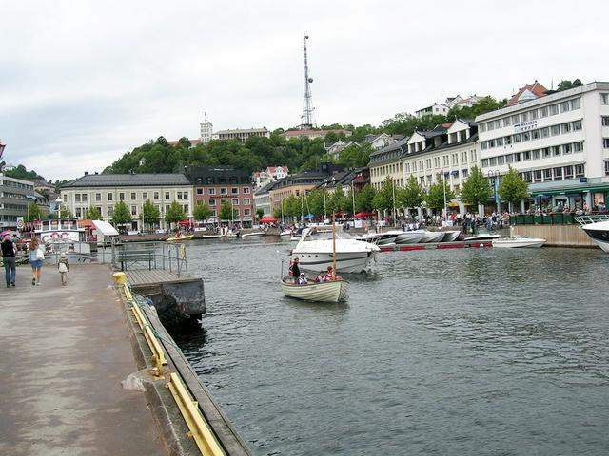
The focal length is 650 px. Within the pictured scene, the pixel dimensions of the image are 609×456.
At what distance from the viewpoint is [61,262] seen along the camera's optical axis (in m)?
29.9

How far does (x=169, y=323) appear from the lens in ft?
88.4

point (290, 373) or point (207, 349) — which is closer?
point (290, 373)

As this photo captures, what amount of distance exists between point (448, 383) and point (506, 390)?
1.57 metres

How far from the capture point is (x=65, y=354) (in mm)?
13891

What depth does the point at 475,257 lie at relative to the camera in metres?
59.5

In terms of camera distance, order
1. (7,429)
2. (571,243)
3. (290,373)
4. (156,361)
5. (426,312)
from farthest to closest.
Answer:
1. (571,243)
2. (426,312)
3. (290,373)
4. (156,361)
5. (7,429)

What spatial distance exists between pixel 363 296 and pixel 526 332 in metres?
13.2

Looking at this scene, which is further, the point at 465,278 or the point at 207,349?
the point at 465,278

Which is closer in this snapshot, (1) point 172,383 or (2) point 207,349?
(1) point 172,383

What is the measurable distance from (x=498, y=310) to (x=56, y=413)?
2343 centimetres

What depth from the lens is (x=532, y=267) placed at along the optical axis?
47.8 meters

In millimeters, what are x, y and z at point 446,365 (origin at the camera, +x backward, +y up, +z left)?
(-19844, -4179, -4323)

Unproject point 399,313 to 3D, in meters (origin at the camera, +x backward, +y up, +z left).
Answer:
(-30.02, -3.91, -4.35)

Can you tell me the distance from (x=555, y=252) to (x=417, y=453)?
172 feet

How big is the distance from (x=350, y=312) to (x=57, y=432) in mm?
22990

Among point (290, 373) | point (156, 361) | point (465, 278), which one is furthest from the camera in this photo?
point (465, 278)

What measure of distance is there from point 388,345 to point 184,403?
14314 mm

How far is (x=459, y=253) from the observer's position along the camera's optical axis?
67125 millimetres

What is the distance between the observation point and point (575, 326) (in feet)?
81.6

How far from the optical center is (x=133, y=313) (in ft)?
62.8

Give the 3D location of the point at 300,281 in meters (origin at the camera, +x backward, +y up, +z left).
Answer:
(-34.62, -2.85, 0.23)

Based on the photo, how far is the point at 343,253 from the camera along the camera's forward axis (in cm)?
4909
